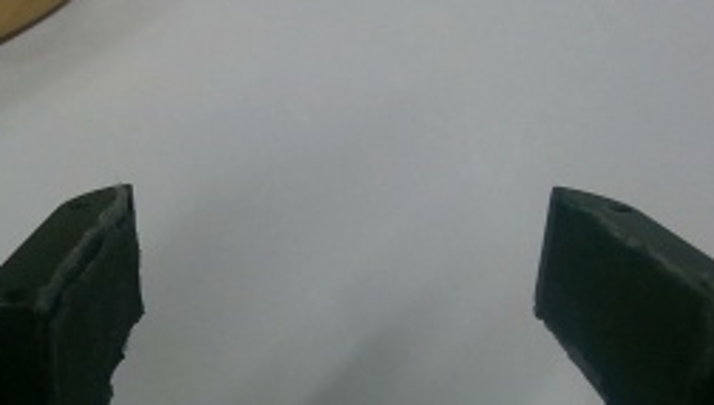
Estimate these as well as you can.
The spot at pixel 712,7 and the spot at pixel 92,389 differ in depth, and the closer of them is the spot at pixel 92,389.
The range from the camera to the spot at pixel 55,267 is 7.1 cm.
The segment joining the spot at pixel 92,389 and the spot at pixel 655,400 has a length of 7.0 cm.
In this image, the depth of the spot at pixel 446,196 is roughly 19.7 cm.
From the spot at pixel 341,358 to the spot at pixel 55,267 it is 10.7 cm.
